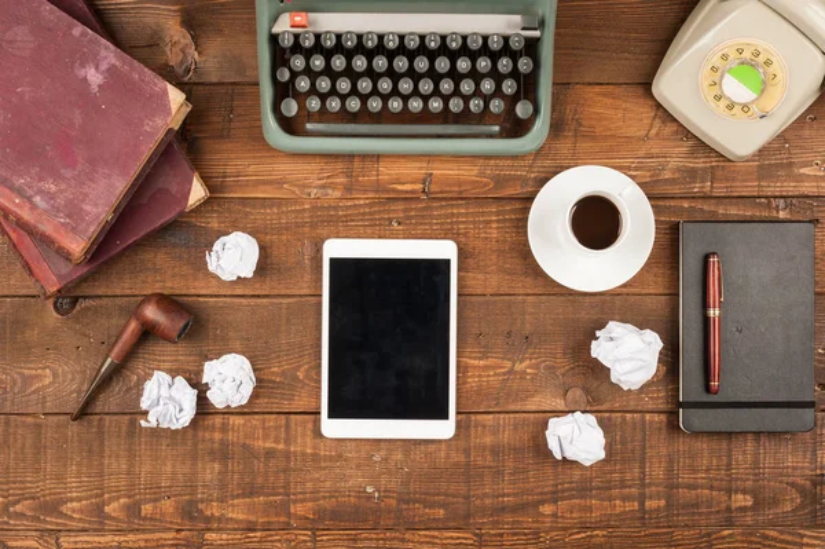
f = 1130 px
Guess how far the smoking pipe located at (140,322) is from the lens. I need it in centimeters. 112.6
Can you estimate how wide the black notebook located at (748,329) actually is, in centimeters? 13.3
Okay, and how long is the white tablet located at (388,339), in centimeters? 20.0
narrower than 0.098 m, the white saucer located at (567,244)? No.
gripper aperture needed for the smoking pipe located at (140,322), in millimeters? 48
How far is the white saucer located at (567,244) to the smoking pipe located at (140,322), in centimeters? 42.9
